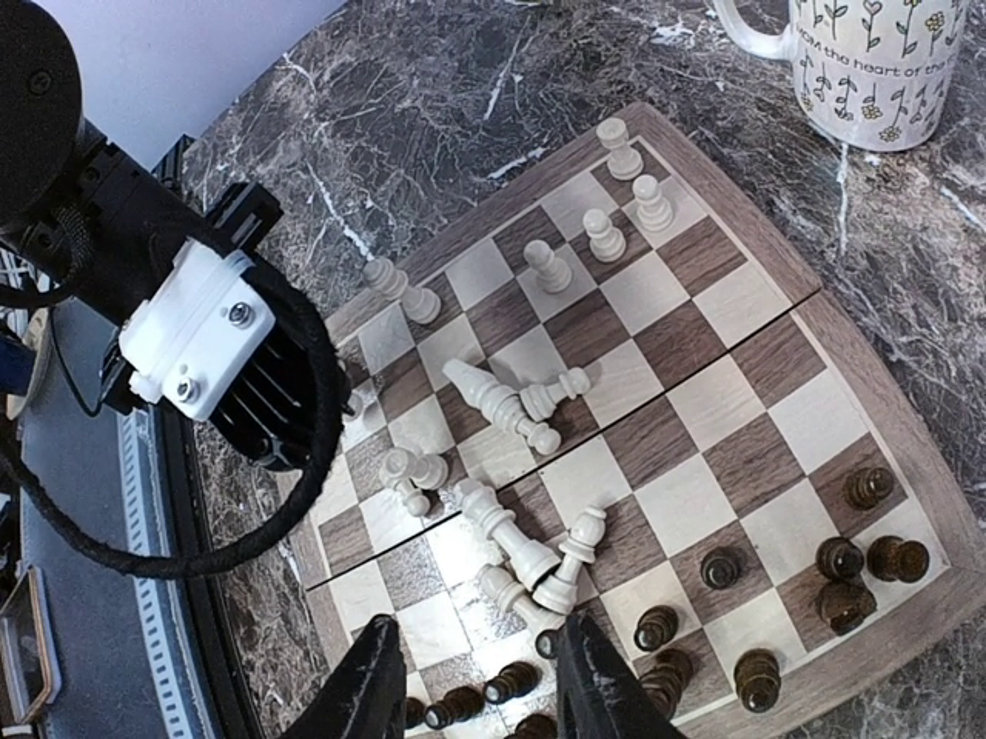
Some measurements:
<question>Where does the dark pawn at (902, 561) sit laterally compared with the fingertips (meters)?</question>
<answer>right by 0.131 m</answer>
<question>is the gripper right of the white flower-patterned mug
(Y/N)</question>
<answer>N</answer>
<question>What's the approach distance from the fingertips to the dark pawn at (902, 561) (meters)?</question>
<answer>around 0.021 m</answer>
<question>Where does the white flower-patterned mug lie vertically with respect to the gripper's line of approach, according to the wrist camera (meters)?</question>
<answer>up by 0.139 m</answer>
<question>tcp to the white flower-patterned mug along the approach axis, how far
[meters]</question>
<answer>around 0.133 m</answer>
